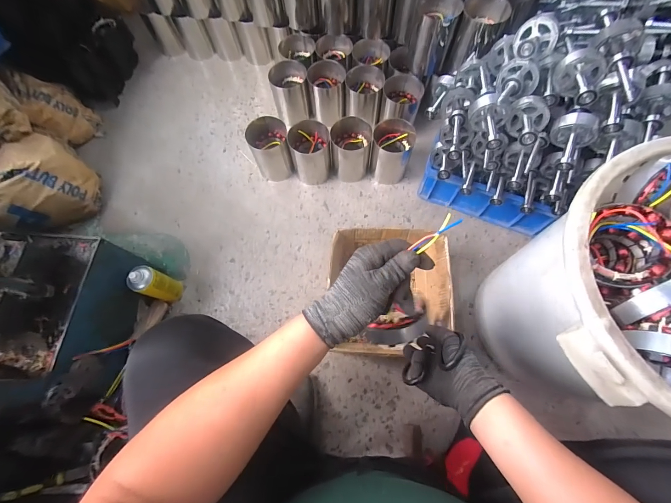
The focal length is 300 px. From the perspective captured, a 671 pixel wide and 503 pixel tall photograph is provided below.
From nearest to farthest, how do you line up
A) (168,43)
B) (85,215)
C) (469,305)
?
(469,305), (85,215), (168,43)

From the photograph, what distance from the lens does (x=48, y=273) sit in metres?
0.621

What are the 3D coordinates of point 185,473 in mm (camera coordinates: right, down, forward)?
(-135, 200, 271)

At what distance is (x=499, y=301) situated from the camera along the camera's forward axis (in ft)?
2.096

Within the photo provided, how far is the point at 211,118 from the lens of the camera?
107.0 cm

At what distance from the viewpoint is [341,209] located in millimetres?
947

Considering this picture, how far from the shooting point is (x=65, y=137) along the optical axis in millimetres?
984

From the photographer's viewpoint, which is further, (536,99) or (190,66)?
(190,66)

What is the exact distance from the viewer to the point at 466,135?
711 millimetres

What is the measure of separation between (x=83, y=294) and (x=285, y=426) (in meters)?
0.514

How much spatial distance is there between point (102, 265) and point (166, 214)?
328 millimetres

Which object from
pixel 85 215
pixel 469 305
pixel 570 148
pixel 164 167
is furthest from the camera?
pixel 164 167

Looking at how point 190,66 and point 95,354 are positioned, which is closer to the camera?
point 95,354

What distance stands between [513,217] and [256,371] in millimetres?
831

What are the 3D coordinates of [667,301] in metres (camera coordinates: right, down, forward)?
(0.412, 0.062, 0.375)

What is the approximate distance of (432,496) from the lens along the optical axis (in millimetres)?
314

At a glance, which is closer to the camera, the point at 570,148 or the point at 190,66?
the point at 570,148

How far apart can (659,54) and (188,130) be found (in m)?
1.326

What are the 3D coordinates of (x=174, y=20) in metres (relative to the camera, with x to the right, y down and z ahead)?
(-0.563, -0.808, 1.055)

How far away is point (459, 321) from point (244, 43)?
120.8cm

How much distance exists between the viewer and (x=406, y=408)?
0.755m

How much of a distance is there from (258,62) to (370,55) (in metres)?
0.451

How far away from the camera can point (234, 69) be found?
1.181 meters
